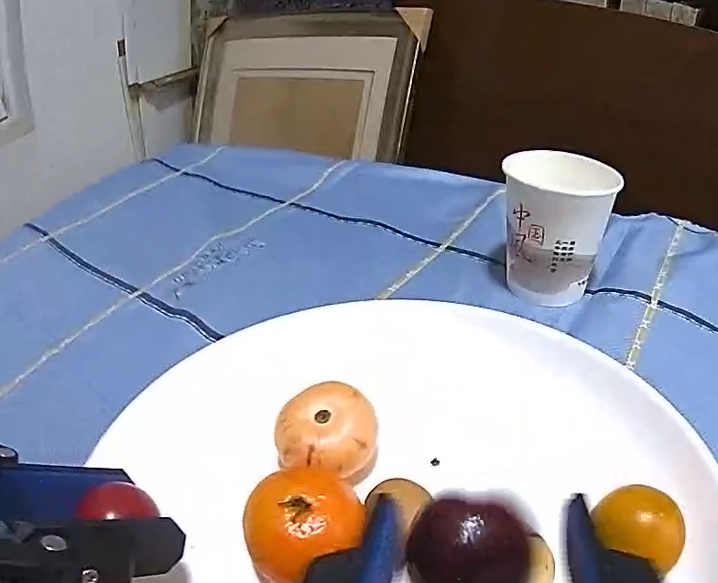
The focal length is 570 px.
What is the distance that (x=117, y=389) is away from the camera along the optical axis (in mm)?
296

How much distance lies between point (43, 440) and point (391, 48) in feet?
3.622

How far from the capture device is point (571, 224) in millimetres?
300

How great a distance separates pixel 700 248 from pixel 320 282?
29.0 cm

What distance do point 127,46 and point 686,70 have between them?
130.5cm

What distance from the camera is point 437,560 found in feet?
0.351

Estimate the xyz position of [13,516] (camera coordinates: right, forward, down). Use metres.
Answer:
(-0.112, 0.142, 0.062)

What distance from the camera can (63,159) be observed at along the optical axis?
1277 mm

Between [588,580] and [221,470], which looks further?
[221,470]

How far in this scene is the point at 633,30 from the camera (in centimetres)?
92.4

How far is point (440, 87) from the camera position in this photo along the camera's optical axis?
116.5cm

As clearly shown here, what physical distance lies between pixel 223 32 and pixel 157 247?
120.7 centimetres

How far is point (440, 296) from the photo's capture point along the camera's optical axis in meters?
0.354

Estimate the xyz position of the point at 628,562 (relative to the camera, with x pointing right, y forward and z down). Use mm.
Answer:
(45, 80, 46)

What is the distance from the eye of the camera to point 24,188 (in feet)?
3.952

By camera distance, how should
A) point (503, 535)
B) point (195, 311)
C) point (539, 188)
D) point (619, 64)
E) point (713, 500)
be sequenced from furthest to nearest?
point (619, 64) → point (195, 311) → point (539, 188) → point (713, 500) → point (503, 535)

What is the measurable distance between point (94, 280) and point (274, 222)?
15.1 centimetres

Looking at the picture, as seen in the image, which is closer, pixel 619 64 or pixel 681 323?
pixel 681 323

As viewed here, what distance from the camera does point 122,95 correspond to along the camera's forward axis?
1.352m

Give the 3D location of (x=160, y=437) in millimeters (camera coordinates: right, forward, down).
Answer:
(-88, 228, 59)

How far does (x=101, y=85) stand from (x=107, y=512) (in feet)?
4.674

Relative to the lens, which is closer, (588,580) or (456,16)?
(588,580)

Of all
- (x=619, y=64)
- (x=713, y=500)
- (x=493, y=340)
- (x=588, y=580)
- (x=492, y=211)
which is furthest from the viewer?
(x=619, y=64)
